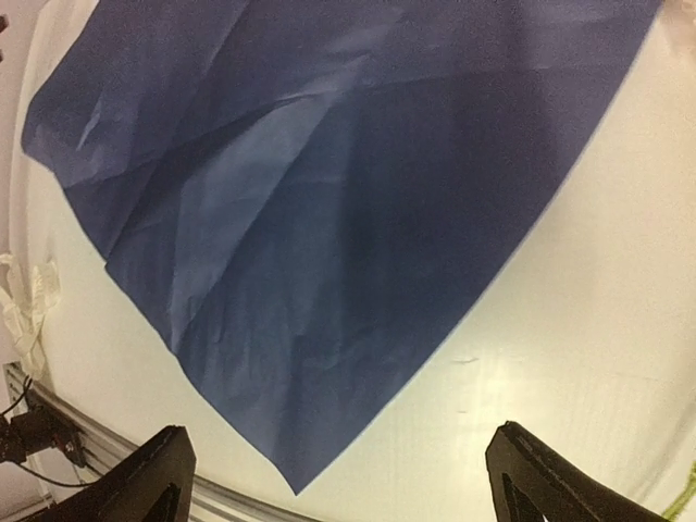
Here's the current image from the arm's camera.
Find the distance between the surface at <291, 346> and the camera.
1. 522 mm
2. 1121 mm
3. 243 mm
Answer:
3.
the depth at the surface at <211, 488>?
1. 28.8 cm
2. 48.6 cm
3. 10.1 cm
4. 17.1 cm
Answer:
1.
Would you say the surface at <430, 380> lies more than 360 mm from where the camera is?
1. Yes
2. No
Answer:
2.
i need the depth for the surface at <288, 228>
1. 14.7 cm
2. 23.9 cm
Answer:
2.
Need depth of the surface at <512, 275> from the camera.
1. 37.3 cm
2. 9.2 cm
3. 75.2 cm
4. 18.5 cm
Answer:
4.
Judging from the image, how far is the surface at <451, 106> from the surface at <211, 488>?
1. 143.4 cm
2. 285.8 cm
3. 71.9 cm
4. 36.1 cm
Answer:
4.
